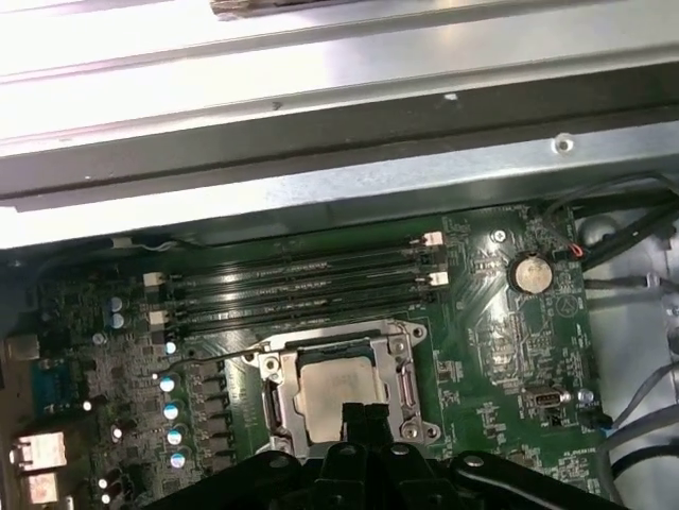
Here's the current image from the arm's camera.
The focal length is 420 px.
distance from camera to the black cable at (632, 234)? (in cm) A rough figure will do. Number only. 24
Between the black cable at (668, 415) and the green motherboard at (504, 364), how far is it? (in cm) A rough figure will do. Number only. 7
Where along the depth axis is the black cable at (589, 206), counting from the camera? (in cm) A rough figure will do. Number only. 25
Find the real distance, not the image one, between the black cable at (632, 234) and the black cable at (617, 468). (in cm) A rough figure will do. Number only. 13
